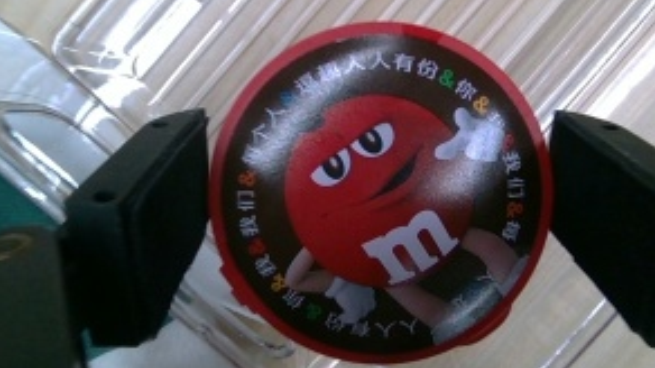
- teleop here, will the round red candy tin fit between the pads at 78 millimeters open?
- yes
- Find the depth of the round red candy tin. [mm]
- around 84 millimeters
